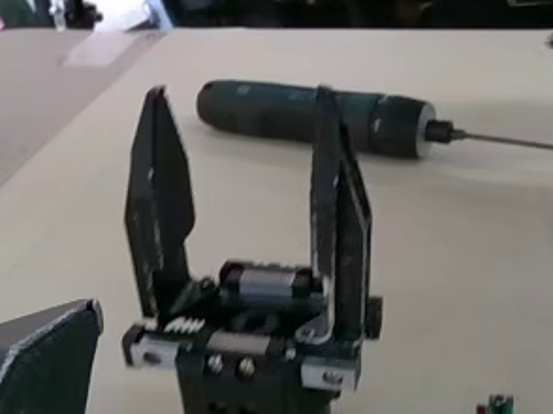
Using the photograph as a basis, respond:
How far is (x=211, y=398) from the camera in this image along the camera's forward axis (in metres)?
0.23

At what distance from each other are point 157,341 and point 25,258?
20.1 centimetres

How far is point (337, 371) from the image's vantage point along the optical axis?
221mm

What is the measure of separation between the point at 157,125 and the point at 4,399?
147 millimetres

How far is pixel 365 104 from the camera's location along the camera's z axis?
19.21 inches

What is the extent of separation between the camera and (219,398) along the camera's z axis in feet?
0.74

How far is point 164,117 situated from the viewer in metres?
0.21

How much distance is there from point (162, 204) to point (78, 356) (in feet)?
0.44

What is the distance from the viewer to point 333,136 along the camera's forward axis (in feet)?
0.67

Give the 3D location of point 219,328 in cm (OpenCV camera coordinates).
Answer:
(-1.9, 3.9, 23.8)

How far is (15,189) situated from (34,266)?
105mm

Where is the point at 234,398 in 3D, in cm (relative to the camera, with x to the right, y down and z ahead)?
(-1.3, 5.9, 22.4)

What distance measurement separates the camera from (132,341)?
23.6 cm

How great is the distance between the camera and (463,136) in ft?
1.59

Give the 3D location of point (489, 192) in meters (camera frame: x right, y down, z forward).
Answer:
(0.126, -0.009, 0.437)

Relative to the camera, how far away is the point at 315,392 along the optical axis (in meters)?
0.23

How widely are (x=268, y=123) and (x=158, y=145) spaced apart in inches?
12.35
